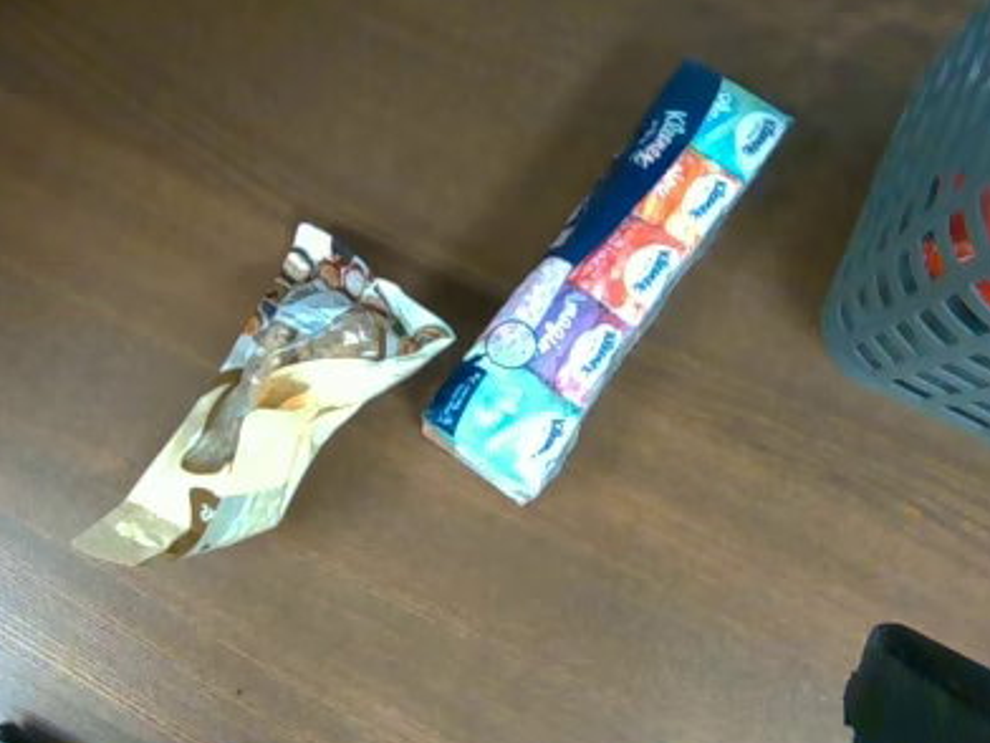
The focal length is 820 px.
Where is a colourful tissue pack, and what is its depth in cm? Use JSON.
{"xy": [503, 415], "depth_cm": 41.9}
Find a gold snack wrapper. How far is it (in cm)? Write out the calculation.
Position in the image: (342, 337)
Endpoints: (181, 555), (380, 278)
Size in the image = √((380 - 181)² + (555 - 278)²) = 341 px
Real size ≈ 17.7 cm
Depth = focal length · real size / size in the image = 820 · 17.7 / 341 = 42.6 cm
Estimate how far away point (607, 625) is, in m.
0.46
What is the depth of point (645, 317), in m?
0.44
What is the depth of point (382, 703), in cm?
44.4
